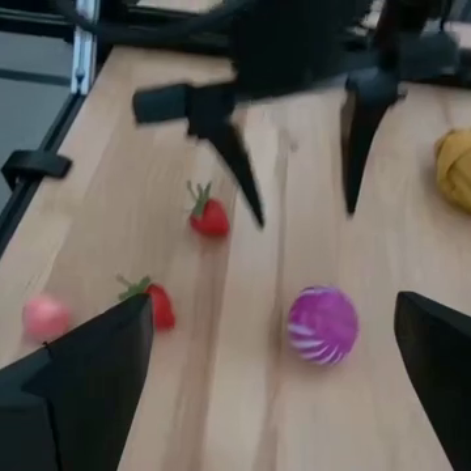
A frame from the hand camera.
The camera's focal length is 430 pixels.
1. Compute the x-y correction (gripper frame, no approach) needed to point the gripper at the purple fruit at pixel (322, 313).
Right: 5.0 cm, down: 9.2 cm
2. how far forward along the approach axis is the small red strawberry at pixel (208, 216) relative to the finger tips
25.1 cm
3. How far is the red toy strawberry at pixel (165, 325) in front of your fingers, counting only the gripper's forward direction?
17.3 cm
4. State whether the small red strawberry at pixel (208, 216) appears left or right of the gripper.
Left
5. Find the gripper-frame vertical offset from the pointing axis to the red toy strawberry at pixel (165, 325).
Down: 11.4 cm
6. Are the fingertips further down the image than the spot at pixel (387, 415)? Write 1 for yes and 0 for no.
0
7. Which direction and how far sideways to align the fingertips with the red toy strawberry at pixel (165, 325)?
Left: 5.9 cm
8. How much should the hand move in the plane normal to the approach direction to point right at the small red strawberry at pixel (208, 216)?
Left: 3.1 cm, down: 5.5 cm
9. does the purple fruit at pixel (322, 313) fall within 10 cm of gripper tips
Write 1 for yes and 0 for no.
0
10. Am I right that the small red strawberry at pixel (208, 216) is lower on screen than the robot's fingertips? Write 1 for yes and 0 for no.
0
